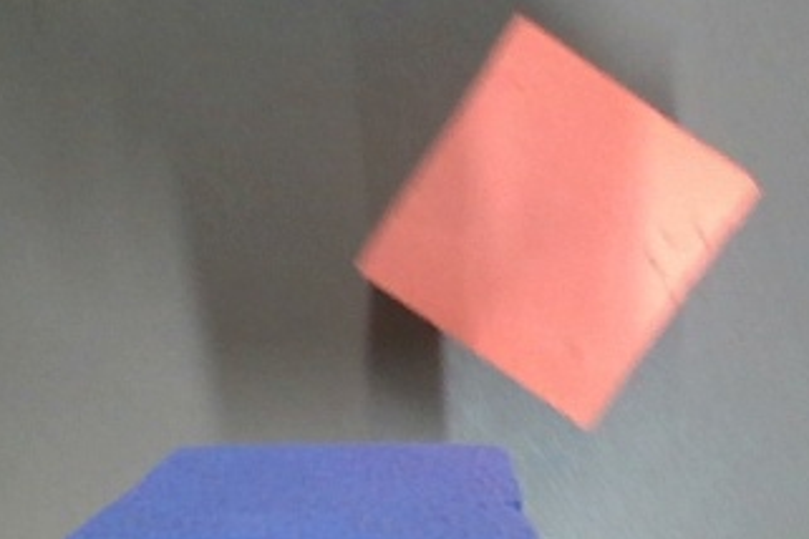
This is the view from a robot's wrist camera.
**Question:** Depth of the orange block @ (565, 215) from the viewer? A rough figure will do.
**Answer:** It's about 20 cm away.

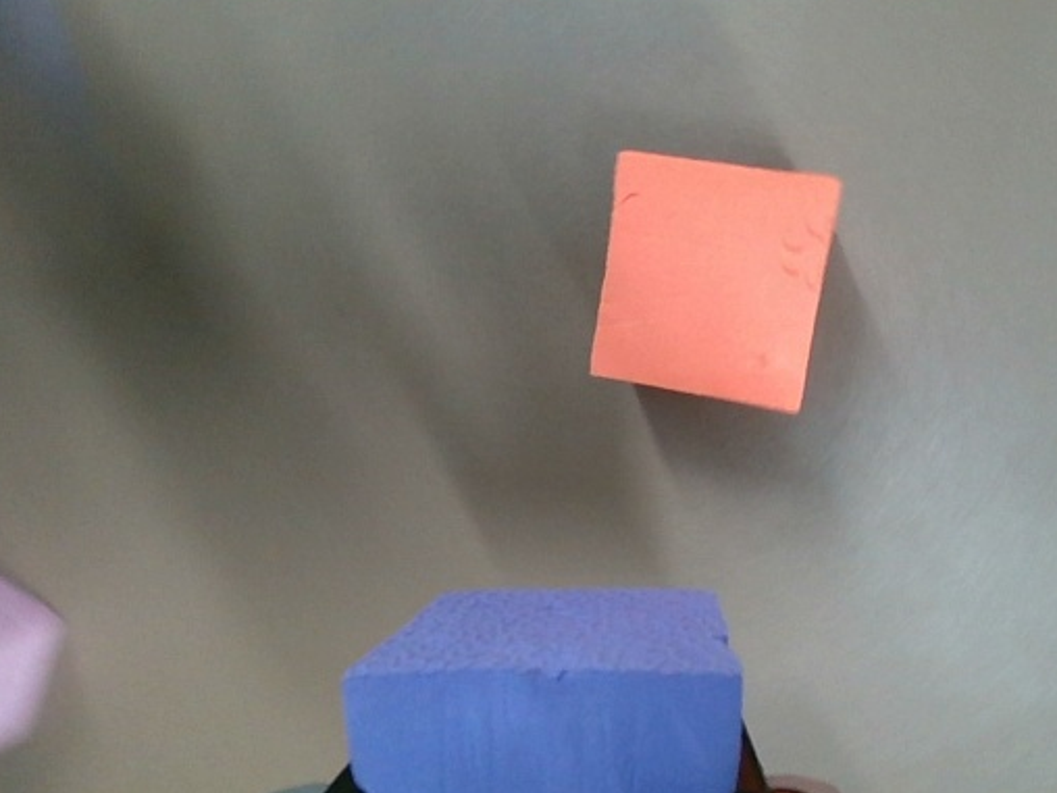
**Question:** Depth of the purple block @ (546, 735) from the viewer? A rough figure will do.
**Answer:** It's about 12 cm away.

